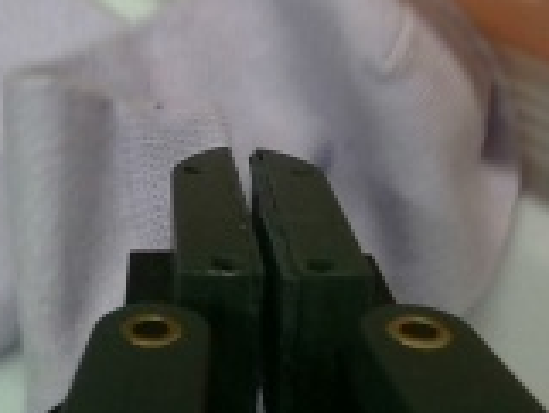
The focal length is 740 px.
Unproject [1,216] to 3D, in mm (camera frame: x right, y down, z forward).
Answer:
(-54, 2, 142)

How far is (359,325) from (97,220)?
47mm

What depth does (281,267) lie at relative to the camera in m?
0.077

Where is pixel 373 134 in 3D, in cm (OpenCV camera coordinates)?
(1.4, -1.0, 10.9)

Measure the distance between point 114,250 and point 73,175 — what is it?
1.2 centimetres

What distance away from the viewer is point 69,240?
10.2 centimetres

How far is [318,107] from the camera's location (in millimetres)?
116

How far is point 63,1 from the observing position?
6.39 inches

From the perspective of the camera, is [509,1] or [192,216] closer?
[192,216]

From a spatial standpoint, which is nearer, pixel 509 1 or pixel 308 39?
pixel 308 39

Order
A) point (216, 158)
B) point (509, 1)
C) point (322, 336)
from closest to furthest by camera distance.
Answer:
point (322, 336)
point (216, 158)
point (509, 1)

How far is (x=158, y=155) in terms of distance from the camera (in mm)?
109

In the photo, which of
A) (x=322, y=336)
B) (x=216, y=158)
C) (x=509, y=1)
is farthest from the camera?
(x=509, y=1)

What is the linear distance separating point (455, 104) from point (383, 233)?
0.84 inches

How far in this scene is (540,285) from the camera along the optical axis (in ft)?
0.439

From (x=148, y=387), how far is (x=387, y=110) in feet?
0.197

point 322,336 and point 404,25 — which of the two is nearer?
point 322,336

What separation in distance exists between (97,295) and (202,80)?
0.041 meters

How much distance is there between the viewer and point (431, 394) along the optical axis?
6.4 centimetres

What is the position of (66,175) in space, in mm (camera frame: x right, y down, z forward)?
(-30, -4, 103)

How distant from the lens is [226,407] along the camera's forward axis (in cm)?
7.9

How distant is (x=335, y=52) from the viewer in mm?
112
